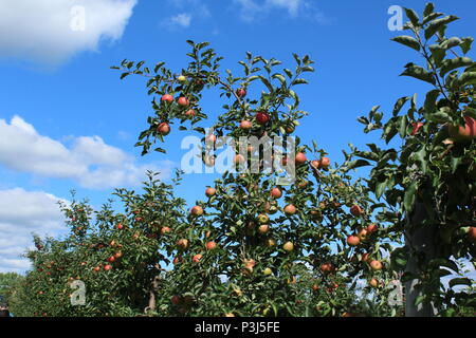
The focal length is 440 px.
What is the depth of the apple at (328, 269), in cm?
431.1
